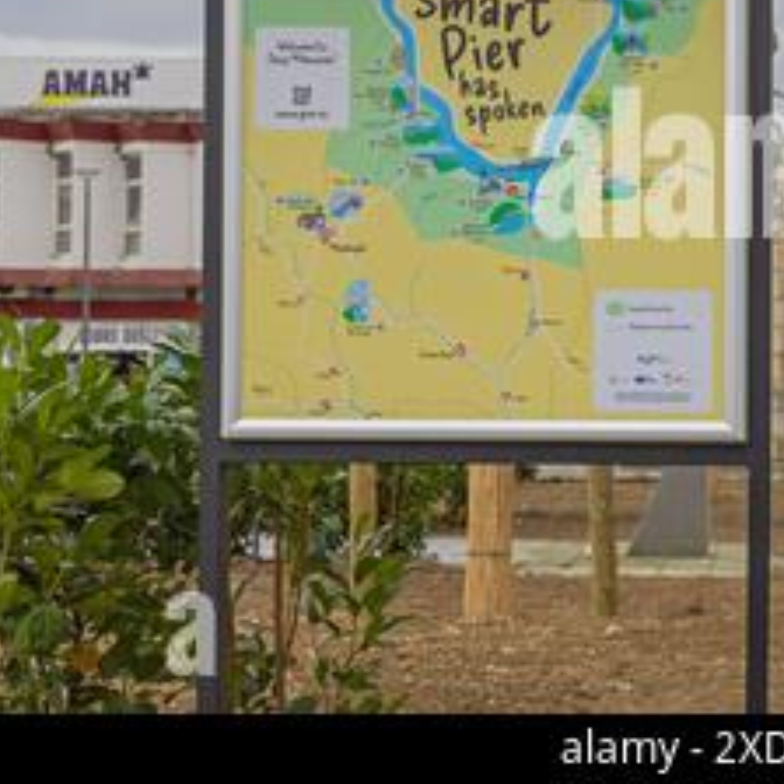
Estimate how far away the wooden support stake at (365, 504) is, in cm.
1029.7
